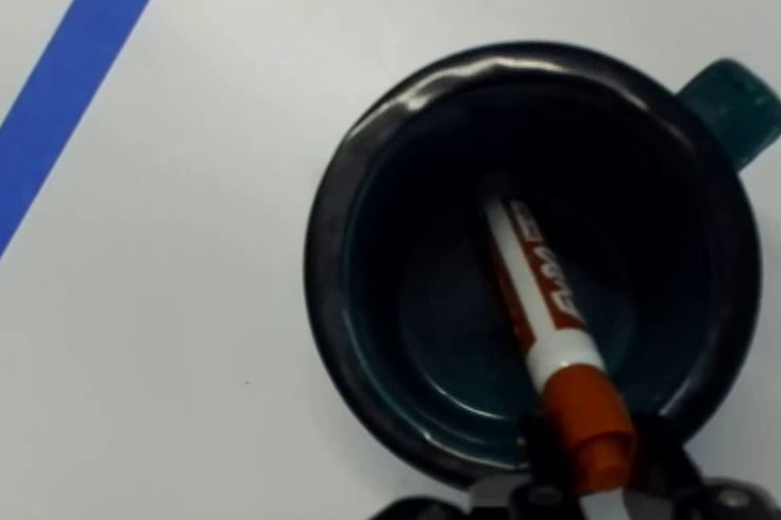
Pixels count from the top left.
The marker near (x=557, y=322) width? Tell me briefly.
Looks like 17 mm.
